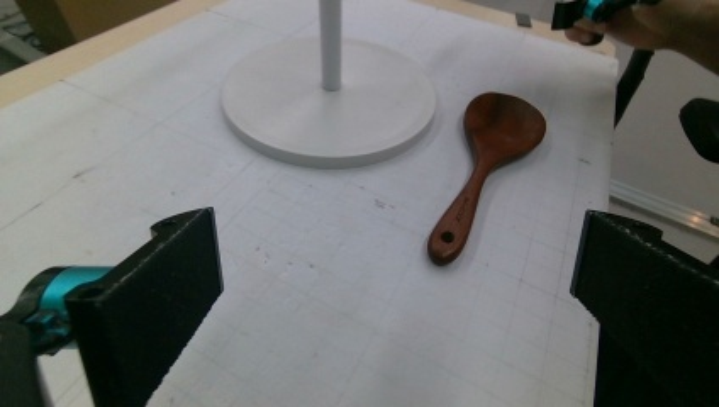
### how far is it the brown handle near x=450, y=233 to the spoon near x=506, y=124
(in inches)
5.9 inches.

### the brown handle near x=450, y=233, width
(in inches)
0.7 inches.

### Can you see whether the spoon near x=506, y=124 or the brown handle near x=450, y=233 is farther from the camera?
The spoon.

